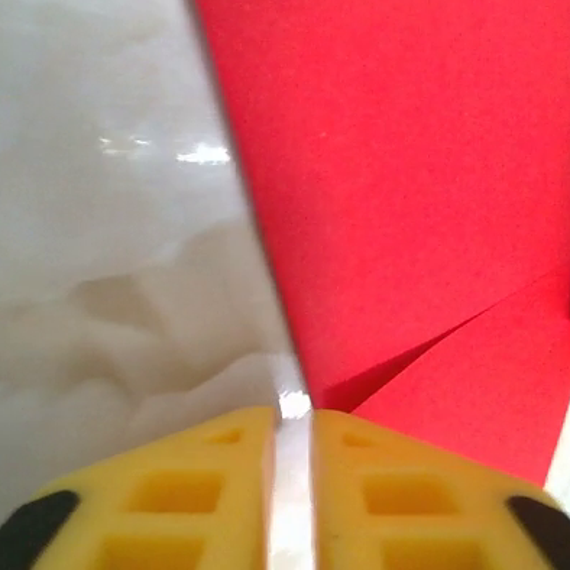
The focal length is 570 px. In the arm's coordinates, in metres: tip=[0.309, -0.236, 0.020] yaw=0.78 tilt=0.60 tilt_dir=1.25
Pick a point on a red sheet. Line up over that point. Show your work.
Red sheet: at (420, 33)
Where the gripper would land: (275, 417)
Gap right in the image ≈ 0.029 m
Gap up in the image ≈ 0.066 m
Image right, in the arm's axes = (cos(yaw), sin(yaw)) = (cos(0.78), sin(0.78)) = (0.711, 0.703)
Image up, in the arm's axes = (-sin(yaw), cos(yaw)) = (-0.703, 0.711)
Move = gap right × image right + gap up × image up = 0.029 × (0.711, 0.703) + 0.066 × (-0.703, 0.711) = (-0.026, 0.067) m
Target = tip + move = (0.309, -0.236) + (-0.026, 0.067) = (0.283, -0.169) m
Distance to move = √((-0.026)² + 0.067²) = 0.072 m
Lined up before the move (within 0.02 m)? 0.072 ≥ 0.02, so no
